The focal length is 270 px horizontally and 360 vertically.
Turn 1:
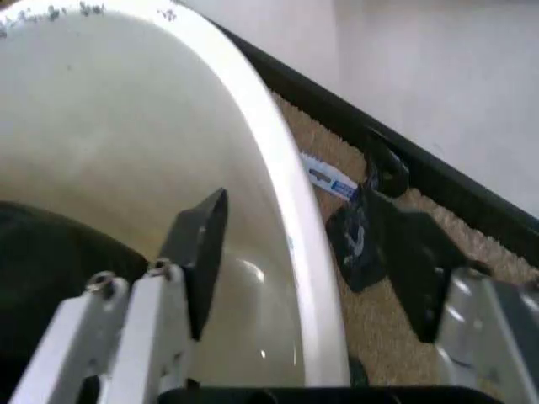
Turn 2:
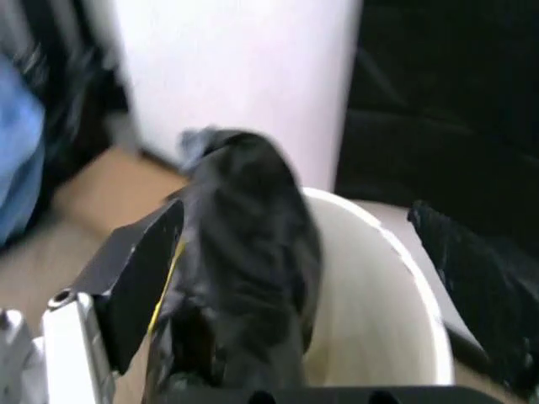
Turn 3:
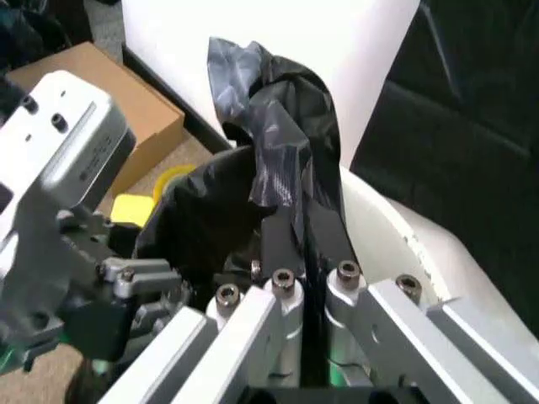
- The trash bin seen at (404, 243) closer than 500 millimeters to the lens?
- Yes.
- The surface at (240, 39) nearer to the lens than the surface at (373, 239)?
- No.
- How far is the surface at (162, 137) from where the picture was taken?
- Approximately 581 millimeters.
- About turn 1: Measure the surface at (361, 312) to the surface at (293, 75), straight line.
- Approximately 235 millimeters.
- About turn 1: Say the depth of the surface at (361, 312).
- Approximately 319 millimeters.
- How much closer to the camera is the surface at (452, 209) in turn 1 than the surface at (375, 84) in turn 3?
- 65 millimeters.
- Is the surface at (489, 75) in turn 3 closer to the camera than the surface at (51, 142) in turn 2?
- Yes.
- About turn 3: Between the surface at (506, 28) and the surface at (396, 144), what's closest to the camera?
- The surface at (506, 28).
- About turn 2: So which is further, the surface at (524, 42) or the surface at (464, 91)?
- The surface at (464, 91).
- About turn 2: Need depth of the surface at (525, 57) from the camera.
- Approximately 267 millimeters.
